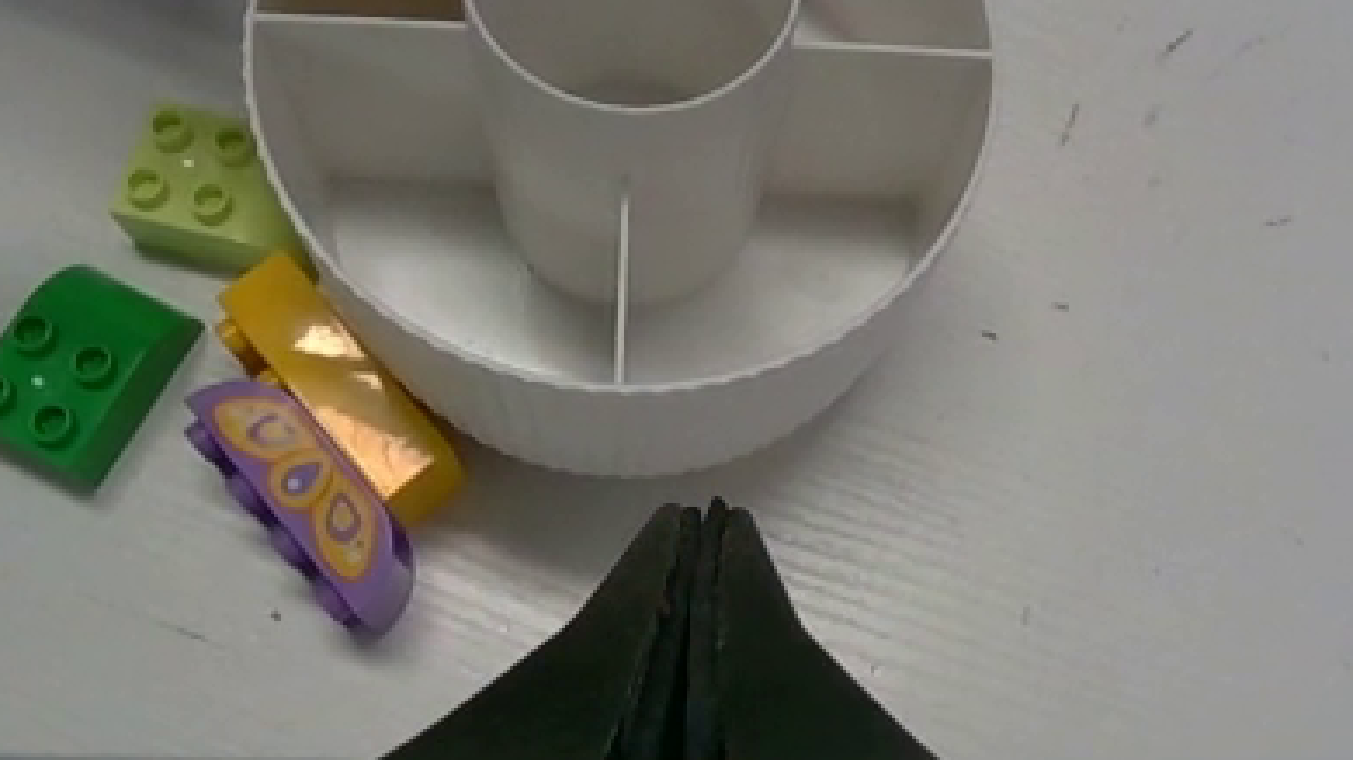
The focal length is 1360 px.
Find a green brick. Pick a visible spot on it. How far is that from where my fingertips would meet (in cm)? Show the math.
Where the fingertips would meet: at (703, 540), depth: about 14.9 cm
Green brick: at (78, 373), depth: about 30.7 cm
Forward = object depth - fingertip depth = 30.7 - 14.9 = 15.8 cm
Right of the fingertips: about -14.9 cm
Down from the fingertips: about -2.0 cm
Total distance = sqrt(forward^2 + right^2 + down^2) = sqrt(15.8^2 + (-14.9)^2 + (-2.0)^2) = 21.8 cm
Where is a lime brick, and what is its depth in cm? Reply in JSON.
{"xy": [209, 182], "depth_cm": 32.6}
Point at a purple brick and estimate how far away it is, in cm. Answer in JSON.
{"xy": [303, 497], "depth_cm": 29.5}
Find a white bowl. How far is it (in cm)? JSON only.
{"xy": [695, 407], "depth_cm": 25.5}
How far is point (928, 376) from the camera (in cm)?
35.3
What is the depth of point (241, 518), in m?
0.32
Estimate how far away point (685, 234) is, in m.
0.29
